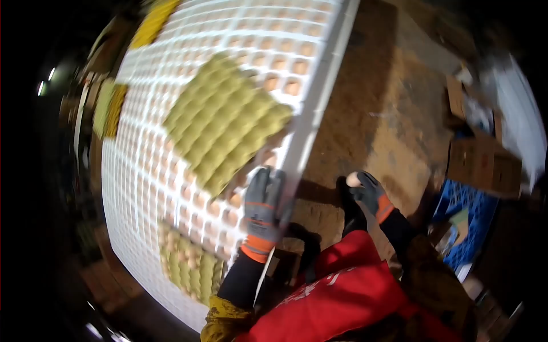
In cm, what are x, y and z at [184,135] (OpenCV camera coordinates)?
(-29.1, -10.9, 40.3)

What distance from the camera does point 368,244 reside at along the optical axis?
58.9cm

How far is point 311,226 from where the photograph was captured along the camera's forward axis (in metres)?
1.298

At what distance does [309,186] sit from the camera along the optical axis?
49.98 inches

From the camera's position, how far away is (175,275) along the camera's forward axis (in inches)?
19.69

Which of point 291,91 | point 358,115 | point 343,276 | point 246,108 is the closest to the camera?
point 343,276

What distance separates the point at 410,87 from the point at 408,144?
1.662 feet

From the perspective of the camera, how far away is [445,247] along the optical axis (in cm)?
87.9

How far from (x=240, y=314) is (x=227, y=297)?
53mm

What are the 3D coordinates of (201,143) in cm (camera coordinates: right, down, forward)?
(-22.6, -8.1, 39.1)

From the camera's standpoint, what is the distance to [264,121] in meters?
0.360

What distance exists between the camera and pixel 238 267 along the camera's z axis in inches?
12.38

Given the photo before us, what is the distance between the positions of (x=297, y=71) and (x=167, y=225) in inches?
24.89

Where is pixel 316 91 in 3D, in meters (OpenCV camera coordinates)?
(0.065, -0.221, 0.424)

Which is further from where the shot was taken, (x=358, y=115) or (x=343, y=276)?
(x=358, y=115)

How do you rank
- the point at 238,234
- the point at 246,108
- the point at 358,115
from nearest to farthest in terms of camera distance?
the point at 246,108 < the point at 238,234 < the point at 358,115

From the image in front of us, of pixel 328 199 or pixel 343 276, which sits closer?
pixel 343 276

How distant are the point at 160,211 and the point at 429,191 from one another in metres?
1.774

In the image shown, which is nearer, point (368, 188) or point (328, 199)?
point (368, 188)

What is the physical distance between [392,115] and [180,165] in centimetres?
138.2

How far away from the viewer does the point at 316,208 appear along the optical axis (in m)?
1.285

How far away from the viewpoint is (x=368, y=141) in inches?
46.73

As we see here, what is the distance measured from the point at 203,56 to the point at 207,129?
0.275 meters
